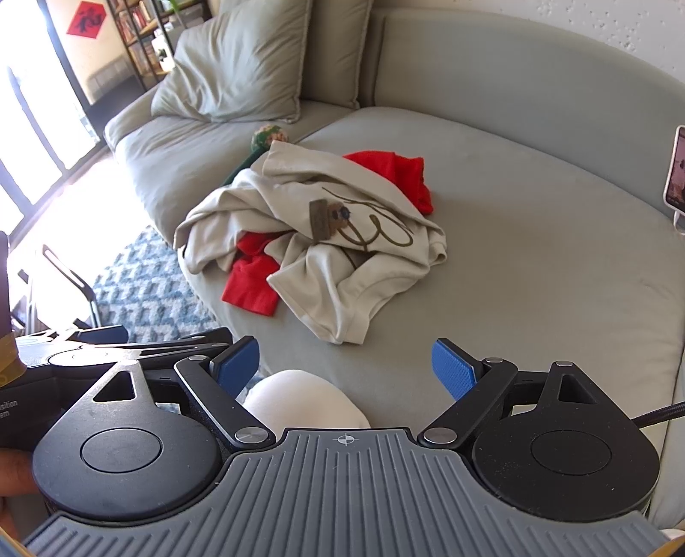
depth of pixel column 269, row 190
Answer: Close to 37.1 cm.
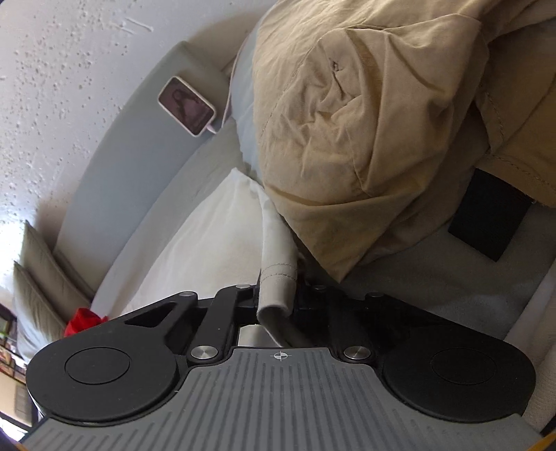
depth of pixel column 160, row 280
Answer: Close to 28.5 cm.
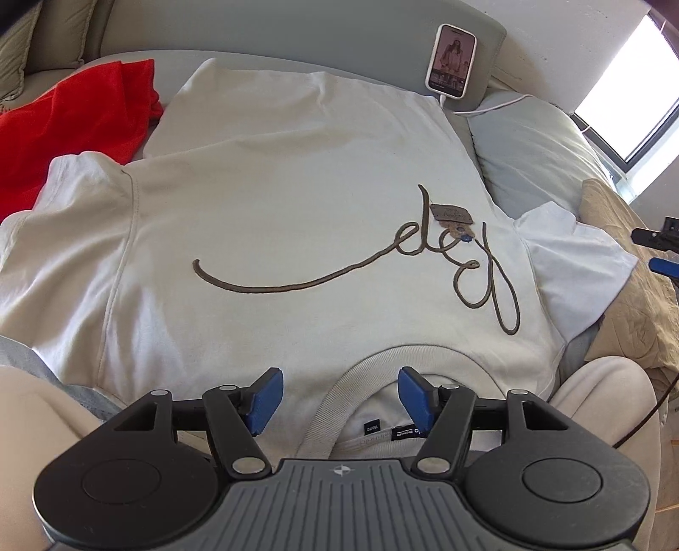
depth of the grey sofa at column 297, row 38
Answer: Close to 43.7 cm.
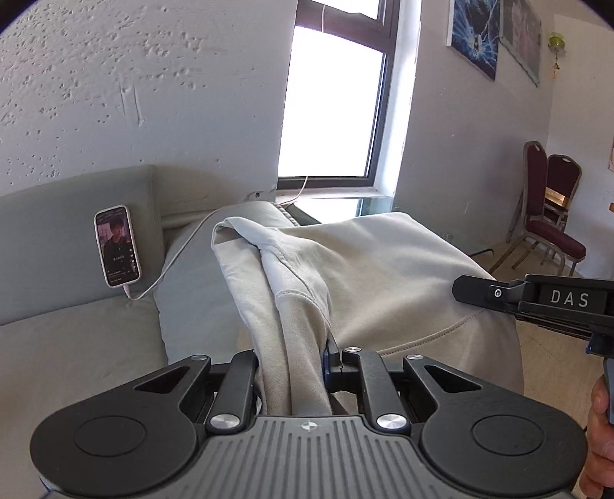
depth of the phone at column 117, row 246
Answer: Close to 47.3 cm.
